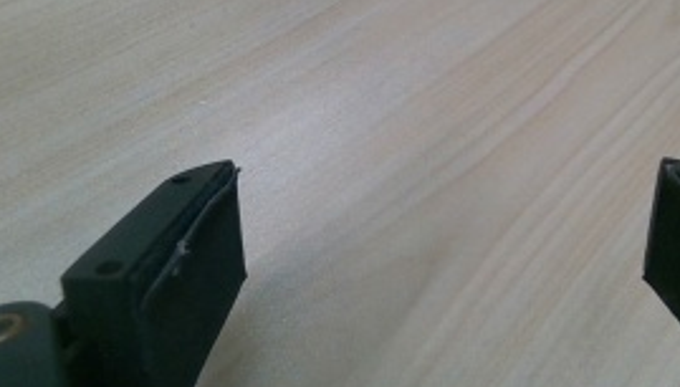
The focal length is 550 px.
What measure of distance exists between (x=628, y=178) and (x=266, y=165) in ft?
0.36

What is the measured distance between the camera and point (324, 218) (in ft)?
0.46

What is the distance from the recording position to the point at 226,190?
0.09 metres

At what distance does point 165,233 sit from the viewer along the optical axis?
7.6 centimetres

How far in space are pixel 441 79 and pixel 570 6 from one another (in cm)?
6.6

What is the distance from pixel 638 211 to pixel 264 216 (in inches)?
4.37

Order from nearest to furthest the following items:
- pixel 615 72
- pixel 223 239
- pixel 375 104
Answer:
pixel 223 239 → pixel 375 104 → pixel 615 72

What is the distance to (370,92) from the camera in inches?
6.19

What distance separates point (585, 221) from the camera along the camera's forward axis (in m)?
0.15

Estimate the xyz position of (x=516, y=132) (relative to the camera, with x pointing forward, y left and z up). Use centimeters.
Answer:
(16.2, -5.4, 1.8)

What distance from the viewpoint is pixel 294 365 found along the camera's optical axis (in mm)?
127

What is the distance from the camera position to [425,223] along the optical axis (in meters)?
0.14

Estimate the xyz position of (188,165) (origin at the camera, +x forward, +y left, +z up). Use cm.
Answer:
(13.9, 3.7, 0.7)

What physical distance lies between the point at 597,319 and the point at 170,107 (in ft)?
0.41

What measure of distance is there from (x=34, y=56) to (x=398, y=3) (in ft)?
0.34

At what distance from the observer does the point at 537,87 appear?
17.0 cm

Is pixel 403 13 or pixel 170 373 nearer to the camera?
pixel 170 373

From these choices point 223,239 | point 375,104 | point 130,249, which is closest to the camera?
point 130,249

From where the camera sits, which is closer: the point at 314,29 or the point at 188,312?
the point at 188,312

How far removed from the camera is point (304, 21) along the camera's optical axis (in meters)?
0.16

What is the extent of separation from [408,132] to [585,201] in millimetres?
57

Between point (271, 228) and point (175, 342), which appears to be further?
point (271, 228)

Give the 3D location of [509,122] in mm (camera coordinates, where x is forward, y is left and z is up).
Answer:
(163, -52, 22)
